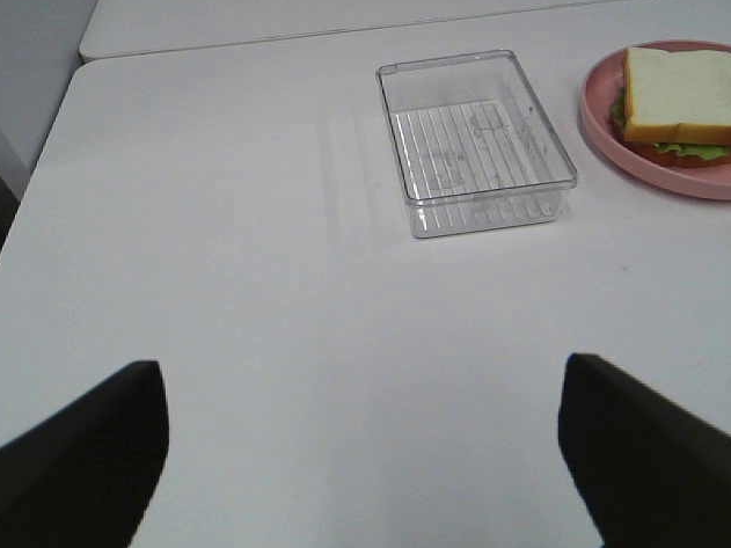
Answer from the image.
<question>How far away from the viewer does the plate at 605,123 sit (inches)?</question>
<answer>20.9</answer>
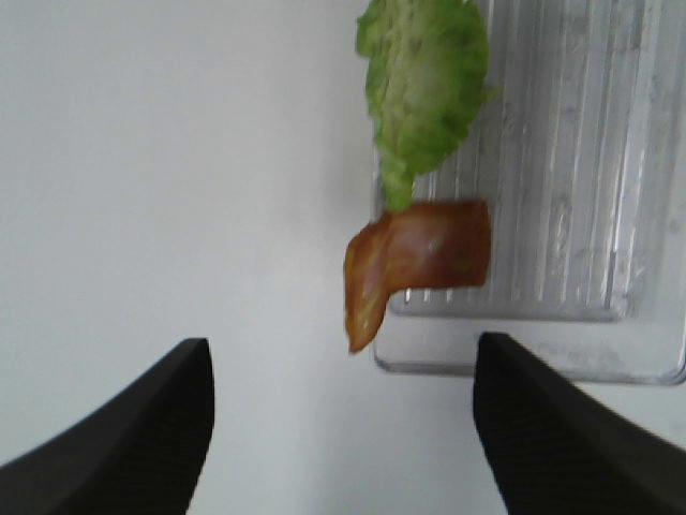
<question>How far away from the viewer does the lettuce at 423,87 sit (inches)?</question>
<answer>9.5</answer>
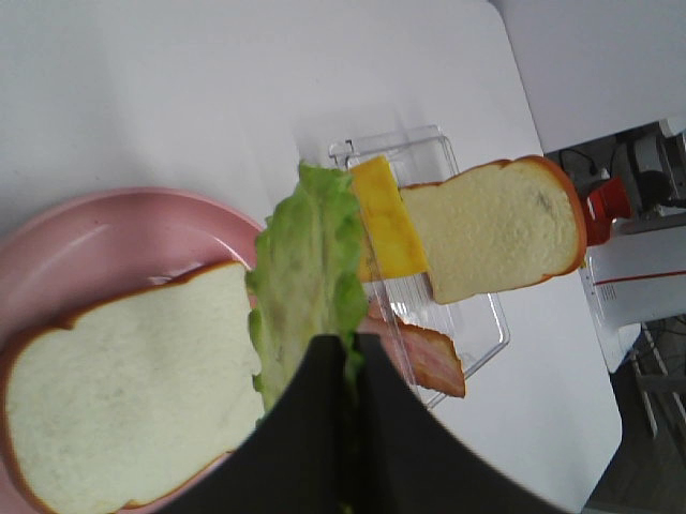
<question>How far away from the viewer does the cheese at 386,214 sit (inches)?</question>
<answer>13.3</answer>
